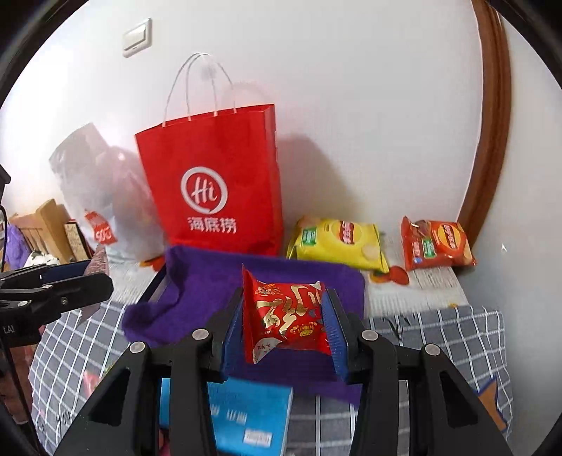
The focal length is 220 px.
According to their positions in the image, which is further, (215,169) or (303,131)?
(303,131)

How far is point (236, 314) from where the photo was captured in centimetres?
9.4

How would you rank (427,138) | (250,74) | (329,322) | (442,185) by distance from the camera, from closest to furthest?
(329,322) < (250,74) < (427,138) < (442,185)

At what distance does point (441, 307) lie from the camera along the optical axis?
0.290m

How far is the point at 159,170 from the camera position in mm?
301

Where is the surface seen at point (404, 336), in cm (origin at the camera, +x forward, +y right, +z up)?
(26.2, 17.7, -14.5)

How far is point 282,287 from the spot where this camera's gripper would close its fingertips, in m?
0.011

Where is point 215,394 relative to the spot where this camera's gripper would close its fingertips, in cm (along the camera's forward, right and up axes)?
(4.0, -7.1, -12.1)

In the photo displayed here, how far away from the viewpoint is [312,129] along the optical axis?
353 millimetres

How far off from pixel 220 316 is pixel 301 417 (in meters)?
0.209

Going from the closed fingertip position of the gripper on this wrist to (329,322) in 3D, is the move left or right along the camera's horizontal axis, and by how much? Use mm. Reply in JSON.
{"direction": "right", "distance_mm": 21}

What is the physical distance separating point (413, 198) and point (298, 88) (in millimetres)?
325

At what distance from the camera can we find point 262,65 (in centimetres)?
28.0

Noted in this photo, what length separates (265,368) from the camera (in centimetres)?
24.3

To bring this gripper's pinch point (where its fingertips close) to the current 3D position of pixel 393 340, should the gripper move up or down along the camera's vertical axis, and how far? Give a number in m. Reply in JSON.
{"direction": "down", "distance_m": 0.110}

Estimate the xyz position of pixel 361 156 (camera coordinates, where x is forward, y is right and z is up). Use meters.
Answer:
(0.374, 0.147, 0.157)

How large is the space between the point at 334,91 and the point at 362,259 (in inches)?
11.87

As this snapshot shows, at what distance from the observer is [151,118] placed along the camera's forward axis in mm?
339

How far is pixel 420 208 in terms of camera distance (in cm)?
42.2

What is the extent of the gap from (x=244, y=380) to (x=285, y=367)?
71 mm

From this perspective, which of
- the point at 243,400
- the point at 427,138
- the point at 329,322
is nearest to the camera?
the point at 329,322

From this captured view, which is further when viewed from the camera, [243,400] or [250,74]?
[250,74]

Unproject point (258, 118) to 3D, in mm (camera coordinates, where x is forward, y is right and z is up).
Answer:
(240, -33, 151)

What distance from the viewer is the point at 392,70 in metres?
0.256

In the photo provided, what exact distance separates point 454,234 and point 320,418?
1.444 ft

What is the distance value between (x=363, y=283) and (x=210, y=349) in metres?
0.305

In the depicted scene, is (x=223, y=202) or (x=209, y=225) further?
(x=209, y=225)
